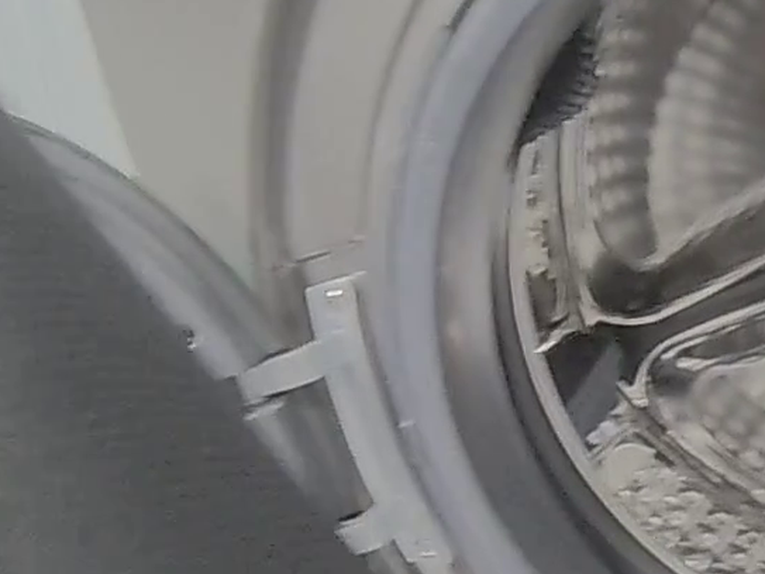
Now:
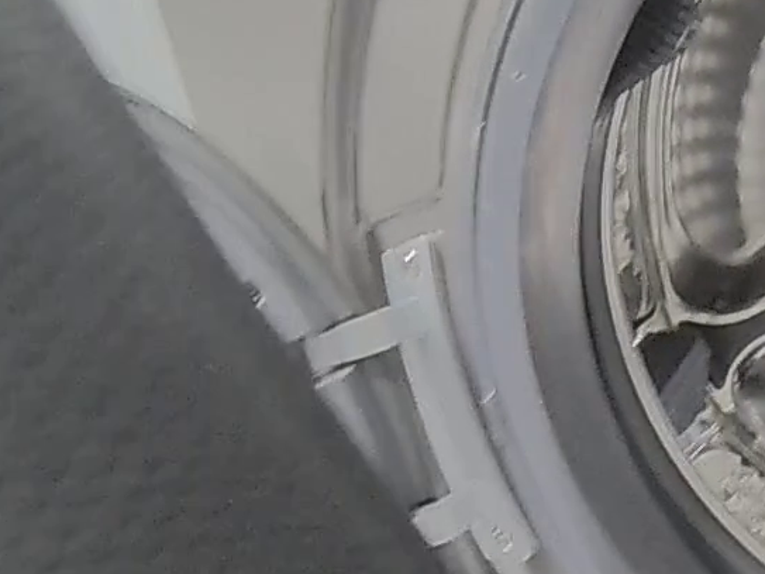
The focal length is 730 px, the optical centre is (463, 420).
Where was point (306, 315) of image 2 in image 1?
[237, 351]
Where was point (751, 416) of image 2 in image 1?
[662, 411]
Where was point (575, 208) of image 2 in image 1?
[486, 243]
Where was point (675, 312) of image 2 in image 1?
[590, 314]
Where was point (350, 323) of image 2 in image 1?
[279, 358]
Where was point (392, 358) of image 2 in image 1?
[319, 388]
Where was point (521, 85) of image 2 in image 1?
[436, 146]
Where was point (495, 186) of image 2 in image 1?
[413, 235]
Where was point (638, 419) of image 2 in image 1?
[549, 432]
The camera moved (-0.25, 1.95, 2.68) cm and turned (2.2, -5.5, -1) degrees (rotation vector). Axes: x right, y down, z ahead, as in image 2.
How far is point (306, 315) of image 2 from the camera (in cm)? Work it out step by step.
Match in image 1: (237, 351)
Lens distortion: small
With the camera's turn undone = (237, 351) rotated by (-2.2, 5.5, 1) degrees = (313, 377)
Shift in y = 377 - 315 = 62 px
Pixels from centre = 377 - 420 = -43 px
Depth = (focal length * move down - pixels from centre * move ahead) / shift = (730 * 1.95 - (-43) * 2.68) / 62 = (1423.5 - (-115.24)) / 62 = 1538.74 / 62 = 24.8 cm
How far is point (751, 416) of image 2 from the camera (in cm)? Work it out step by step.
Match in image 1: (662, 411)
Lens distortion: too large to triangulate
Depth: about 52.2 cm
